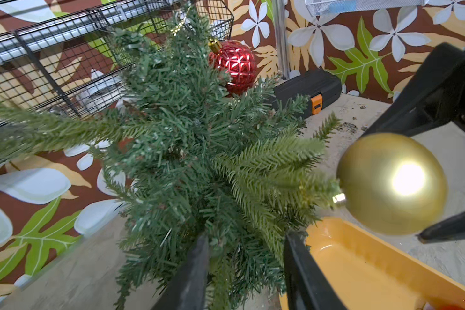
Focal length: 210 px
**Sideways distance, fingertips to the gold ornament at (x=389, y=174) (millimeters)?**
78 right

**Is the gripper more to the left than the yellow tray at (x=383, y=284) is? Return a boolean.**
true

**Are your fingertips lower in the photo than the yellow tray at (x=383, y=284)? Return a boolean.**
false

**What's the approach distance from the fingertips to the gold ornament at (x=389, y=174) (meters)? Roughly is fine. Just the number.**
0.03

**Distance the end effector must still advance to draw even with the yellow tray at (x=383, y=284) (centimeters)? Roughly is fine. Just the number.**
13

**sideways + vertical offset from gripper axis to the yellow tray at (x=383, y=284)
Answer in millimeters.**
210 right / 267 down

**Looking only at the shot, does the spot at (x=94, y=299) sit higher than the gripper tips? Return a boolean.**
false

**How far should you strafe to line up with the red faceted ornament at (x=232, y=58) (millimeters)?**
14 left

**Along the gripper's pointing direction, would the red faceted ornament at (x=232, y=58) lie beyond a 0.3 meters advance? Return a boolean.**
false

